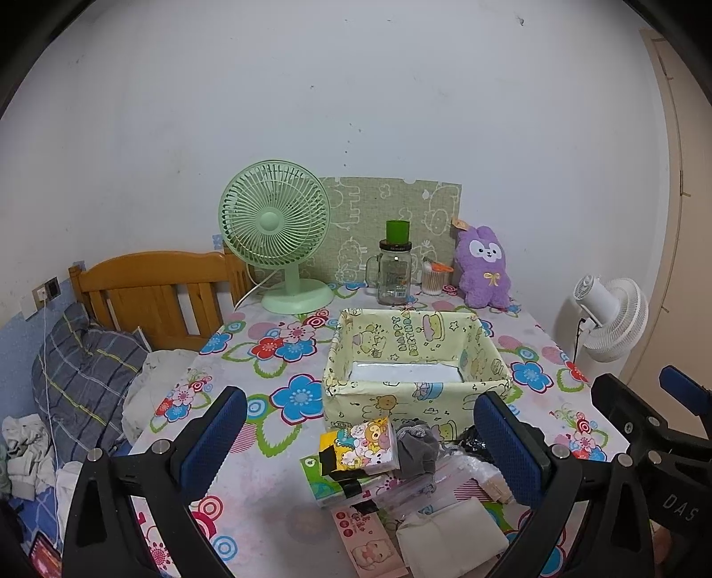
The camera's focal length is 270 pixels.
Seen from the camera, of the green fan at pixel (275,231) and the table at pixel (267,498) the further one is the green fan.
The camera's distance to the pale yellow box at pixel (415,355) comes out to 403mm.
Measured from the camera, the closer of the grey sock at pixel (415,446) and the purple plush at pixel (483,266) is the grey sock.
